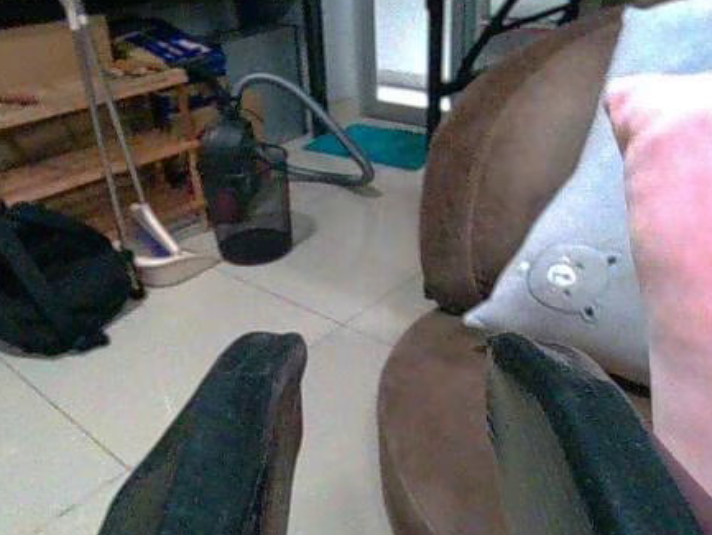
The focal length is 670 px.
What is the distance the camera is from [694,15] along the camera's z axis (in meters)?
0.69

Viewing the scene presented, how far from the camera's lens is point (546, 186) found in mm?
739

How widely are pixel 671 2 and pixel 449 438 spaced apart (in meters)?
0.53

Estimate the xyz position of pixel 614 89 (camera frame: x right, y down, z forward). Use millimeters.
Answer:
(160, -110, 424)

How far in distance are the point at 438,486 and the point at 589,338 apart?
194mm

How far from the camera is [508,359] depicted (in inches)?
3.69

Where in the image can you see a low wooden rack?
(41, 130)

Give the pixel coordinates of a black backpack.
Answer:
(41, 277)

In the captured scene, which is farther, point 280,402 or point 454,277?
point 454,277

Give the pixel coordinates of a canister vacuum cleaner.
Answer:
[242,186]

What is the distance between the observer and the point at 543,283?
649 mm

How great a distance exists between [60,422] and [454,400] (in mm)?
877

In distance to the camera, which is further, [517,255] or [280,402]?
[517,255]

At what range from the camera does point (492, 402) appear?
0.341 ft

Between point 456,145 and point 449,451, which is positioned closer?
point 449,451

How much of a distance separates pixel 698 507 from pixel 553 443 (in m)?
0.01

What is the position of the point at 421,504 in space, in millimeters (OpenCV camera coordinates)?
(59, 213, 596)

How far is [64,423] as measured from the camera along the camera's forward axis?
1.23 m

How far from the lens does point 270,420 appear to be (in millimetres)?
71

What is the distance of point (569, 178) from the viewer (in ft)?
2.40
